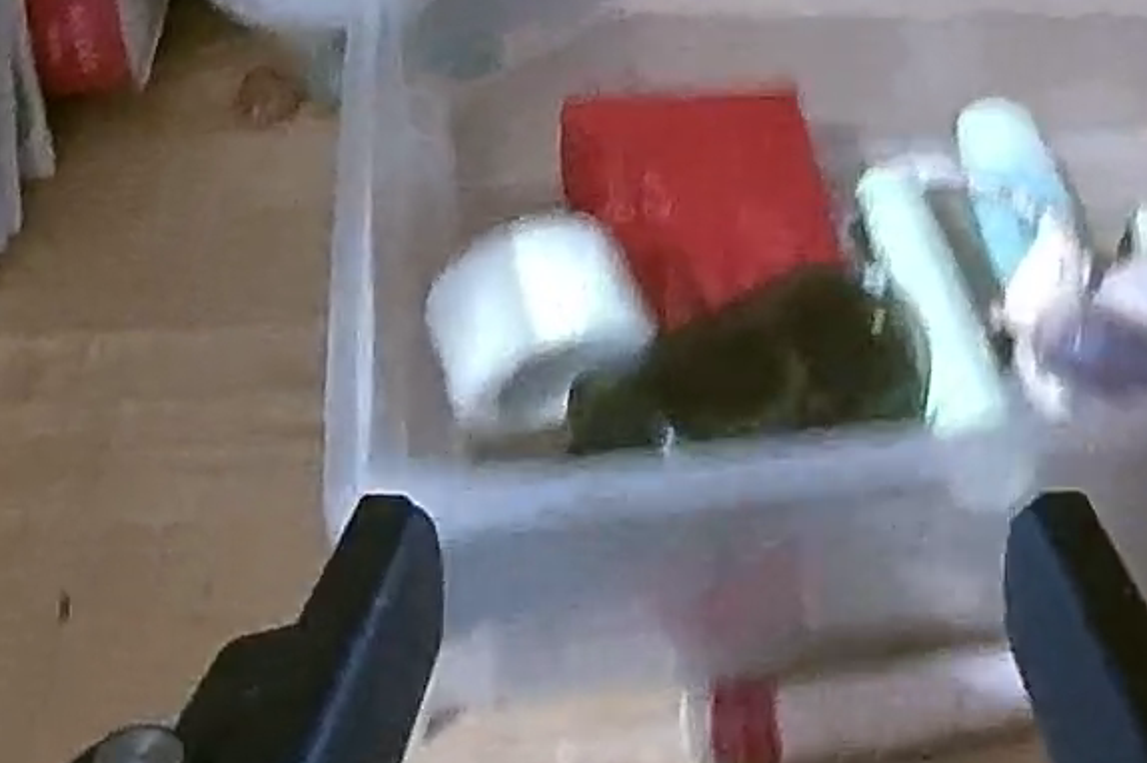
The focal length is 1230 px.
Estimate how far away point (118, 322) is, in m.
0.26
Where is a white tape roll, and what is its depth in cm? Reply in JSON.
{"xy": [534, 314], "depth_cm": 21.0}
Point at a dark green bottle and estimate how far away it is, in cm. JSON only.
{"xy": [760, 364], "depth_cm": 20.6}
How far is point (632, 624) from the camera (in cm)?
18.4
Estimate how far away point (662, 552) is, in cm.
16.7
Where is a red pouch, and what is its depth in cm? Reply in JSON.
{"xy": [710, 178], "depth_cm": 26.9}
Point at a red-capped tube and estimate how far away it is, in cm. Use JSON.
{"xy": [860, 708], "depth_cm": 19.8}
